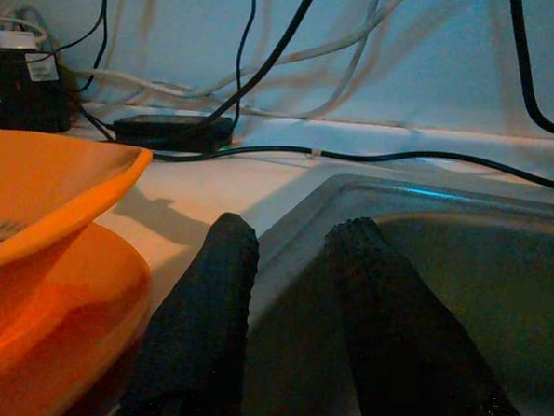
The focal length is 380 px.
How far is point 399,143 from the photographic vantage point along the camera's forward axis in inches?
13.96

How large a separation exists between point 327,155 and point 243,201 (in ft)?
0.42

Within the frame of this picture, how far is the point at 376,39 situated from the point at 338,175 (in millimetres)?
132

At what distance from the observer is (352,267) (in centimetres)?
8.4

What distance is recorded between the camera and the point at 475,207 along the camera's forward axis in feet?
0.89

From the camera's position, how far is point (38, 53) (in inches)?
18.10

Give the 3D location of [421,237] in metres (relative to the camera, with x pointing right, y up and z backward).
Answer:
(0.101, -0.020, -0.263)

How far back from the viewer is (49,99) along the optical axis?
47.8cm

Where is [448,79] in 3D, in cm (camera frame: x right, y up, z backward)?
(15.0, 11.3, -32.7)

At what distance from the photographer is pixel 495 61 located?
305mm

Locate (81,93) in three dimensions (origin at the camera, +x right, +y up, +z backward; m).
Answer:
(-0.277, 0.161, -0.515)

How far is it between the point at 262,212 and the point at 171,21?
288 millimetres

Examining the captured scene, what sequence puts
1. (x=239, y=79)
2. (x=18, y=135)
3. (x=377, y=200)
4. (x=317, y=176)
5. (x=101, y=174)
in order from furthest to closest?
(x=239, y=79)
(x=317, y=176)
(x=377, y=200)
(x=18, y=135)
(x=101, y=174)

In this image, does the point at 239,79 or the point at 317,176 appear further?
the point at 239,79

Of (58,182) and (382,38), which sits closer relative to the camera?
(58,182)

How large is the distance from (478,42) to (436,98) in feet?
0.17

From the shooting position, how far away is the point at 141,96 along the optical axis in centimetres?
47.4

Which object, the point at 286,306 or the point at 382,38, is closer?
the point at 286,306

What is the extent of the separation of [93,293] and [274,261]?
8.8cm

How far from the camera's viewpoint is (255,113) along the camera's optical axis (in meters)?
0.42

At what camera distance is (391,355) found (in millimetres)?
66

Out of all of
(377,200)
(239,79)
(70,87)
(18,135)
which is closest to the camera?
(18,135)
